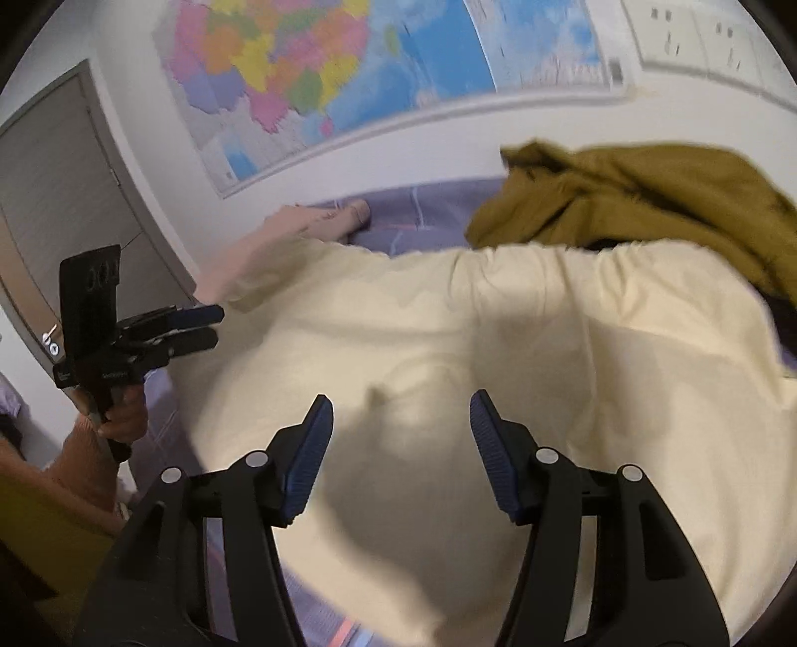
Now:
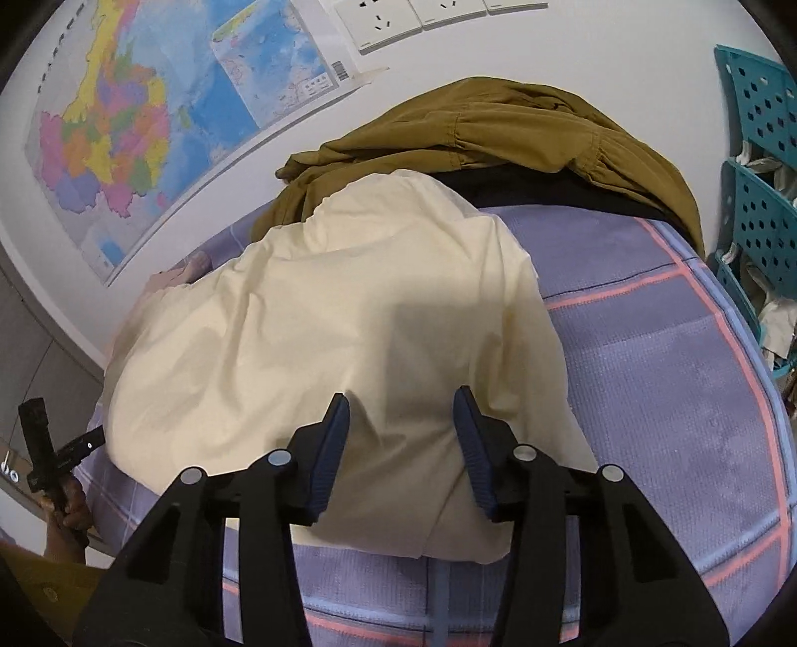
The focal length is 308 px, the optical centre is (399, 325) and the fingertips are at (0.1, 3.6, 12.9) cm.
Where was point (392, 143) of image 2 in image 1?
[703, 211]
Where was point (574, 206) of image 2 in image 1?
out of view
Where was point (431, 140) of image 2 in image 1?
[749, 242]
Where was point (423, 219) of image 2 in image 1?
[750, 356]
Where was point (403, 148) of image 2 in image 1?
[712, 225]
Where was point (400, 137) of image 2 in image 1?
[717, 214]
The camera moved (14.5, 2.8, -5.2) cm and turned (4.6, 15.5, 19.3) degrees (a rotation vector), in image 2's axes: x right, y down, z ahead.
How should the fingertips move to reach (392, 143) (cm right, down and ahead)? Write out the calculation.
In image 1: (703, 211)
Lens distortion: too large to triangulate
Depth: about 22.4 cm
Right of the camera: about -0.6 cm
Down from the camera: about -15.2 cm
Offset = (right, down, depth) - fingertips = (-0.6, -15.2, 22.4) - (0.1, 3.6, 12.9) = (-0.7, -18.8, 9.5) cm
Is that point where the fingertips would close? no
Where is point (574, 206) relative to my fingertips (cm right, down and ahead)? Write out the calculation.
In image 1: out of view, so can't triangulate
Depth: about 18.1 cm
Right of the camera: about 12.5 cm
Down from the camera: about -8.5 cm
Offset = (right, down, depth) - fingertips = (12.5, -8.5, 18.1) - (0.1, 3.6, 12.9) = (12.4, -12.1, 5.2) cm
Is that point where the fingertips would close? no
